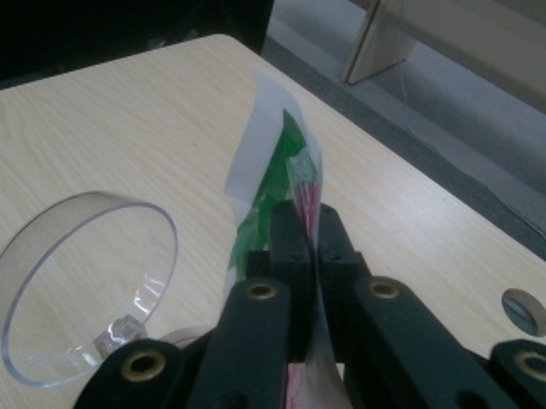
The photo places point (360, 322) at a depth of 0.065 meters.
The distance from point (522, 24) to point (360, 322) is 1.587 meters.
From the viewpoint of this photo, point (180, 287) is 0.304 meters away.
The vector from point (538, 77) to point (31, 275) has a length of 1.641 meters.
